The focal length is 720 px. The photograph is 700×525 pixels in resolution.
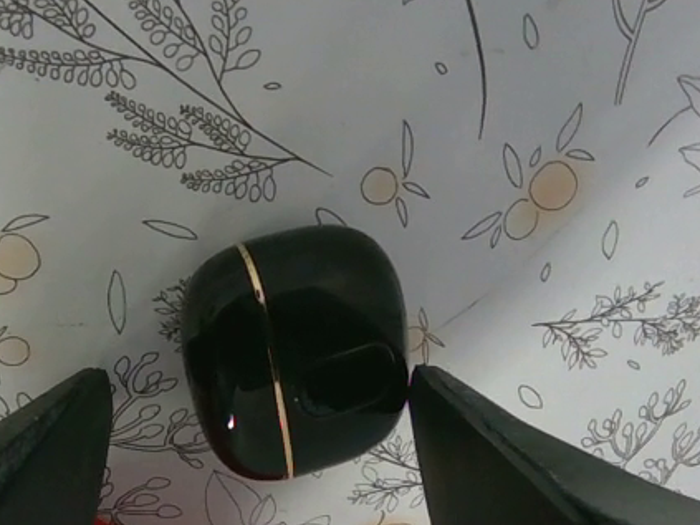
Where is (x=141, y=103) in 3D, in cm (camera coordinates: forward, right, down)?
(12.5, -3.7, -2.8)

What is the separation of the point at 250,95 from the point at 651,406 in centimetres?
15.0

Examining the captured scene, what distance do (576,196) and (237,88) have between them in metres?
0.084

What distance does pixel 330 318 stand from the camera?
137 mm

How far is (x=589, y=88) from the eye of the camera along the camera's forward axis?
15.9 cm

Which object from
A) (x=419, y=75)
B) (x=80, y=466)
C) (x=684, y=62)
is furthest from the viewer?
(x=684, y=62)

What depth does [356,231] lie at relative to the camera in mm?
150

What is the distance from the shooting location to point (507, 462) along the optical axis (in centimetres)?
9.2

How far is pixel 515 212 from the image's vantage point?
16.6 centimetres

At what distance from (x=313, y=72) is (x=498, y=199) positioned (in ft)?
0.173

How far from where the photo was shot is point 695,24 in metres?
0.162

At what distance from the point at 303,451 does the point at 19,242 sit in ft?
0.225

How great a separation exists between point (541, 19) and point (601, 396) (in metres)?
0.106

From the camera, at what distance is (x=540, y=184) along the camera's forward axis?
0.165 m

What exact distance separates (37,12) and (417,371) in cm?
9.5

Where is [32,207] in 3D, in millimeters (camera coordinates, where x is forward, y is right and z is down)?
(125, -58, -10)

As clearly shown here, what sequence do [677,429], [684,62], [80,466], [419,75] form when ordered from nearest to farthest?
[80,466] → [419,75] → [684,62] → [677,429]

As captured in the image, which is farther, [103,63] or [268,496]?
[268,496]

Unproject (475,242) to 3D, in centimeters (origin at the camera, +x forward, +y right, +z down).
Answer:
(16.5, 2.7, -0.4)

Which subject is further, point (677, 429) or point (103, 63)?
point (677, 429)

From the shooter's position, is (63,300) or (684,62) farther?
(684,62)

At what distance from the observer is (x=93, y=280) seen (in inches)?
5.31

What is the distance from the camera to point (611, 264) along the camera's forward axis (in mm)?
183
